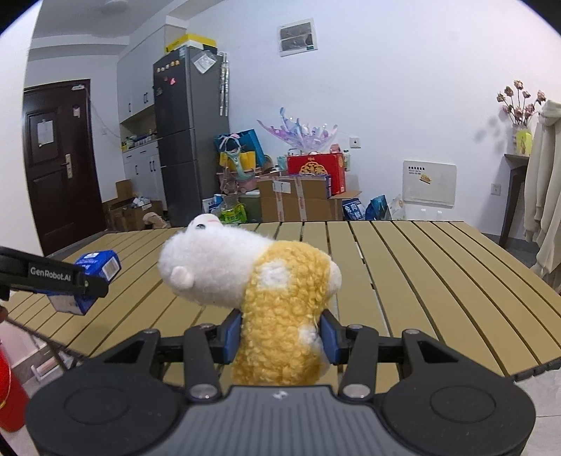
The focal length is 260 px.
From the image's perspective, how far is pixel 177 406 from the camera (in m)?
0.048

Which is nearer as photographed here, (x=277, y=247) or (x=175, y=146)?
(x=277, y=247)

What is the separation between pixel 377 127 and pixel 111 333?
2108 mm

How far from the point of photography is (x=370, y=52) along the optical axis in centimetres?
153.9

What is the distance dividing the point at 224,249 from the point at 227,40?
2943mm

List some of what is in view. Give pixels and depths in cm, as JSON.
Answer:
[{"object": "plush toy", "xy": [267, 291], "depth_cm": 13.0}]

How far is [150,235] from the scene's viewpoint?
0.711 meters

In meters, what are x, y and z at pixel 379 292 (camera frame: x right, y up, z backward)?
(0.138, -0.056, -0.350)

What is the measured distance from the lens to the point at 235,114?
232.0 centimetres

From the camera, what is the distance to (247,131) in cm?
210.3

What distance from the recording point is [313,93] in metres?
1.913

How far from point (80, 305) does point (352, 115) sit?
2.167 meters

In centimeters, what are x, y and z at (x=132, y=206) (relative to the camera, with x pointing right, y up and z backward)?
(-184.1, 56.9, -279.9)

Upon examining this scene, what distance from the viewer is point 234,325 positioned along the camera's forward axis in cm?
11.1

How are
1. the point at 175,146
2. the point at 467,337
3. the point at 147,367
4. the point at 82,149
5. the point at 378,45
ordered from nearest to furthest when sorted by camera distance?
1. the point at 147,367
2. the point at 467,337
3. the point at 378,45
4. the point at 175,146
5. the point at 82,149

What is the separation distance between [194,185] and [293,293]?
2.296m

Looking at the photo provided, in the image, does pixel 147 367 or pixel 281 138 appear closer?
pixel 147 367

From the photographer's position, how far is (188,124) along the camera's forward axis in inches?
77.59
